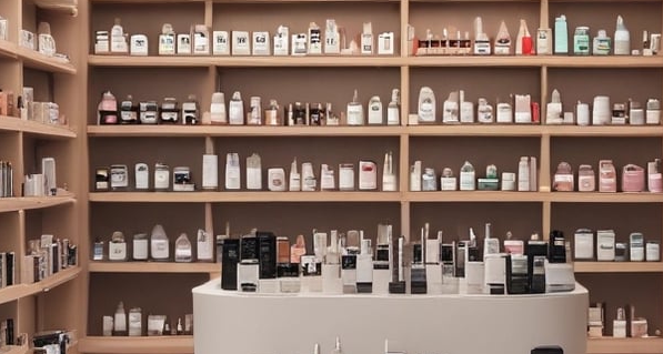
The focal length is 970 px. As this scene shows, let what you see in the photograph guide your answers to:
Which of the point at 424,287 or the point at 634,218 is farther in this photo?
the point at 634,218

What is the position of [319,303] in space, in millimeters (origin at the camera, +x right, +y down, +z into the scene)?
(-64, 673, 5147)

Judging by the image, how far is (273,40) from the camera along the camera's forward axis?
26.6ft

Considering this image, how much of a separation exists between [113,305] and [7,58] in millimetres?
2550

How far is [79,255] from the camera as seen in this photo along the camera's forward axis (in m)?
7.98

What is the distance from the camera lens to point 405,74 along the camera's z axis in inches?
309

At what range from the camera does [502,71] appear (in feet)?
26.7

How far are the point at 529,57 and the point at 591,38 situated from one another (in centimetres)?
61

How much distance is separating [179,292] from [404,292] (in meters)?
3.48

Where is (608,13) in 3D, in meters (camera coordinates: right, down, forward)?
(2.34, -1.38, 8.09)

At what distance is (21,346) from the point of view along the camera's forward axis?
6.61 metres

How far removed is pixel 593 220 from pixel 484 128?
1308 millimetres

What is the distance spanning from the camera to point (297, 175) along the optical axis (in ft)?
25.8

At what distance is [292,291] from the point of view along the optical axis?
533cm

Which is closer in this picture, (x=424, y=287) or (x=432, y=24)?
(x=424, y=287)

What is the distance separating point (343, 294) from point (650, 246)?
3.58 m

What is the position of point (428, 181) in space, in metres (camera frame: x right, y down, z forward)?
(0.78, 0.04, 7.81)

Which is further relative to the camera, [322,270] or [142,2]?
[142,2]

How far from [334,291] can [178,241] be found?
2941 mm

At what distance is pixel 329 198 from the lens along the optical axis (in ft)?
25.6

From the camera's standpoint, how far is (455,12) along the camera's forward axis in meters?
8.15
